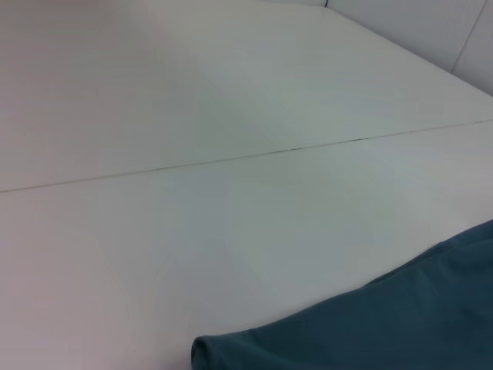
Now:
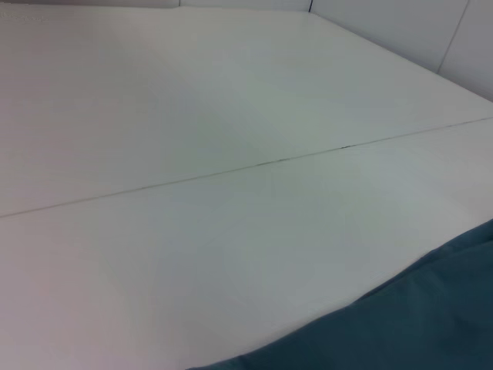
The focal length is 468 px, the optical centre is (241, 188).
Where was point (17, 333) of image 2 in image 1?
[34, 297]
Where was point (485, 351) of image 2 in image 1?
[490, 339]
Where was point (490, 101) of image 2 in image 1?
out of view
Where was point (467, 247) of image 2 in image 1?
[475, 241]
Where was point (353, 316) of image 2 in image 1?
[361, 299]
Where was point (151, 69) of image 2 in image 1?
[167, 55]
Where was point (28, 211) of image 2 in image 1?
[46, 184]
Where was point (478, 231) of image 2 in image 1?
[487, 226]
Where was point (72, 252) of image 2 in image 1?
[88, 224]
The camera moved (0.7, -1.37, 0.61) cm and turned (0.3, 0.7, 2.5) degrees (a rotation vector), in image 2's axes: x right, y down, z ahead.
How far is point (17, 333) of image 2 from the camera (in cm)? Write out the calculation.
Match in image 1: (34, 297)
Lens distortion: small
Without the rotation = (34, 297) rotated by (-0.3, -0.7, -2.5) degrees = (32, 309)
Disparity in y = 309 − 333 = -24 px
Pixels from centre = 309 − 188 = 121 px
Depth = (focal length × move down − pixels from centre × move ahead) ÷ disparity = (468 × (-1.37) − 121 × 0.61) ÷ (-24) = (-641.16 − 73.81) ÷ (-24) = -714.97 ÷ (-24) = 29.8 cm
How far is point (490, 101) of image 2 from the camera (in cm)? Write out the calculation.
Match in image 1: out of view, so can't triangulate
Depth ≈ 92.3 cm
